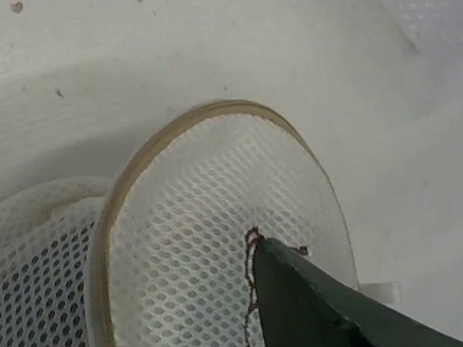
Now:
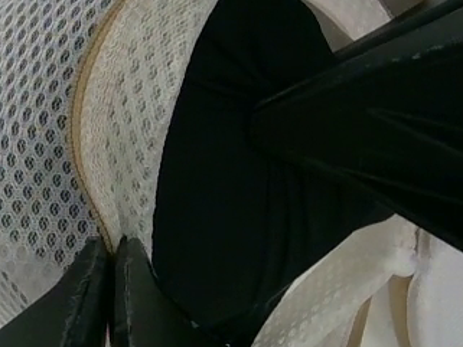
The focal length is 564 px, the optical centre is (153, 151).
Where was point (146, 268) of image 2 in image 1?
on the gripper
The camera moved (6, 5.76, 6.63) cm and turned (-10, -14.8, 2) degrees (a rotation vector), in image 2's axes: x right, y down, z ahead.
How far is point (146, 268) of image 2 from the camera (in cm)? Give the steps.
Match in image 1: it moves with the camera, so can't triangulate
Estimated depth ≈ 11.7 cm
